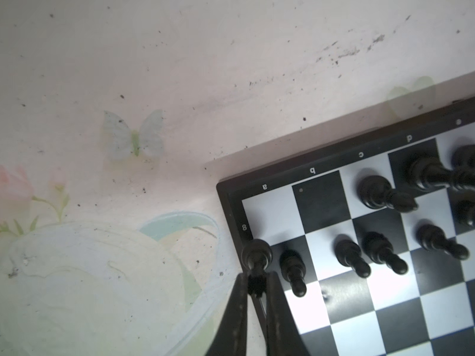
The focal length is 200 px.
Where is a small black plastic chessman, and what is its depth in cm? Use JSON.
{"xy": [378, 195], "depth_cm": 11.8}
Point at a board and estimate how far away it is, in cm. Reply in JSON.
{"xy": [471, 307], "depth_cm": 13.7}
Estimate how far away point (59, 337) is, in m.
0.154
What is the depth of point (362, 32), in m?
0.135
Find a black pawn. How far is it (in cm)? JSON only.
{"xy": [430, 235], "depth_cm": 12.6}
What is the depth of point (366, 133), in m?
0.139
